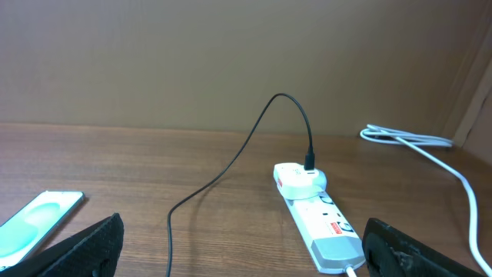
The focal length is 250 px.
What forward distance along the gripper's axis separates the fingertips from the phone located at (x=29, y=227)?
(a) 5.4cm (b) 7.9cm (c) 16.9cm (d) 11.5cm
(c) 16.9cm
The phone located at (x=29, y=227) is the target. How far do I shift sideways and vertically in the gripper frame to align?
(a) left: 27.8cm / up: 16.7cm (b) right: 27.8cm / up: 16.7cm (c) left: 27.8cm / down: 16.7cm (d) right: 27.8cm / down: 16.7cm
(c) left: 27.8cm / down: 16.7cm
